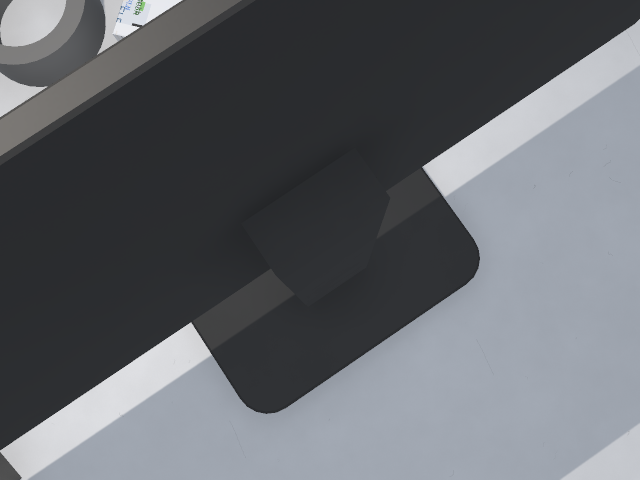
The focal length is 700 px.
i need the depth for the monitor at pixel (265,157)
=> 8.8 inches
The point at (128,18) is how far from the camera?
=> 20.8 inches
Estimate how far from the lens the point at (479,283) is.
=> 21.6 inches
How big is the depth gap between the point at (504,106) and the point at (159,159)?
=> 10.2 inches
